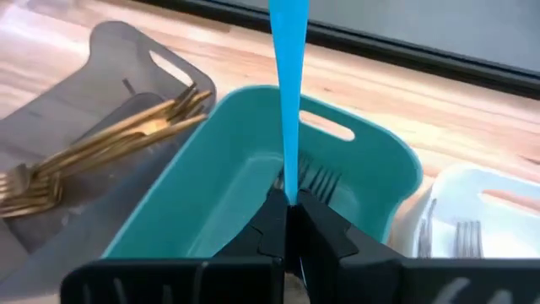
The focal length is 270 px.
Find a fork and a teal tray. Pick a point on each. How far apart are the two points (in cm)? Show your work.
Fork: pixel (467, 243), depth: about 22.1 cm
Teal tray: pixel (203, 199), depth: about 22.2 cm
Gap in the image plane: about 21.8 cm
Depth gap = 22.2 - 22.1 = 0.1 cm
Distance = sqrt(gap in the image plane^2 + depth gap^2) = sqrt(21.8^2 + 0.1^2) = 21.8 cm
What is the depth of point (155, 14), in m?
0.370
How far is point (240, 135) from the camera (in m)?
0.231
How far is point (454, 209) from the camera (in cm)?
20.9
